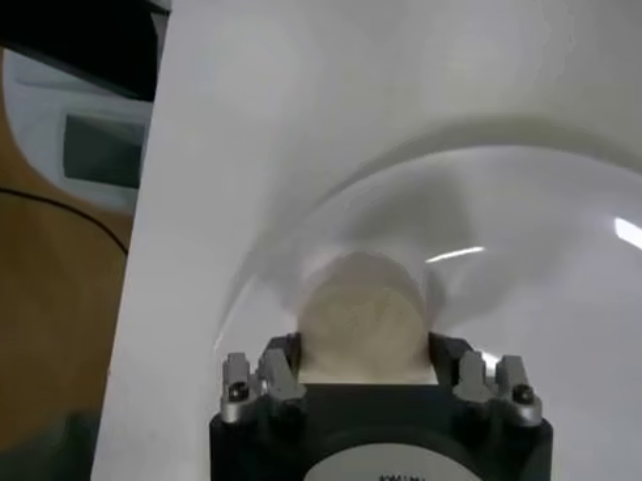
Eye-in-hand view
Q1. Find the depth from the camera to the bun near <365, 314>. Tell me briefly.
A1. Looks like 224mm.

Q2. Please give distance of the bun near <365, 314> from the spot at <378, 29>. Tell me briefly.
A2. I'd say 165mm.

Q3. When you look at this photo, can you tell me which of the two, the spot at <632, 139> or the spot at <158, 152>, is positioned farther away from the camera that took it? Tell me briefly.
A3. The spot at <158, 152> is more distant.

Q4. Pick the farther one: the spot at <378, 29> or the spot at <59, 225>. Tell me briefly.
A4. The spot at <59, 225> is the more distant one.

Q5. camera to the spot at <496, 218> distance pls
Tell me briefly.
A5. It's about 223mm away.

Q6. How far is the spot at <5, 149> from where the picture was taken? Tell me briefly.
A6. Somewhere near 1186mm.

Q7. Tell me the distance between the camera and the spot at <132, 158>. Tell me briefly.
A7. Its depth is about 864mm.

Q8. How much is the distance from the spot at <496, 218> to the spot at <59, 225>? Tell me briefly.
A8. About 1208mm apart.

